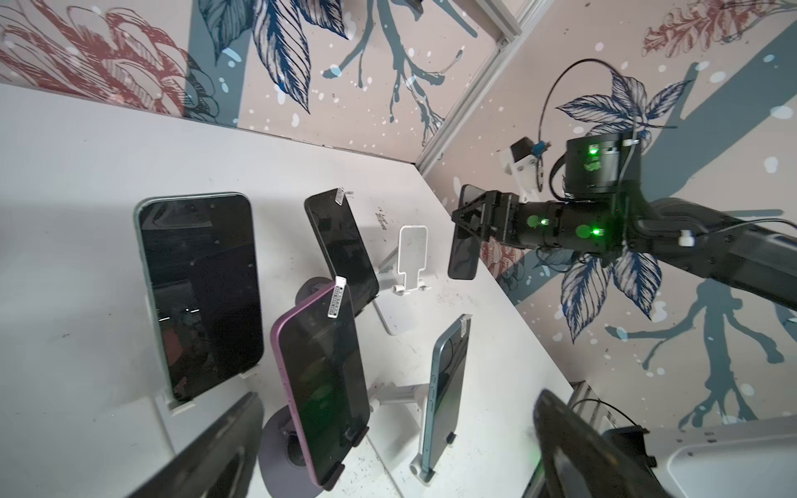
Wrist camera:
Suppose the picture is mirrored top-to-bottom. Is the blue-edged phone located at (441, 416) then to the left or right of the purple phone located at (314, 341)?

right

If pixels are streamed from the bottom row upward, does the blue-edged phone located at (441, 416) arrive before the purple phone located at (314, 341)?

yes

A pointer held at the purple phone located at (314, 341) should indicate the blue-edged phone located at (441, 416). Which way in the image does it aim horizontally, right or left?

right

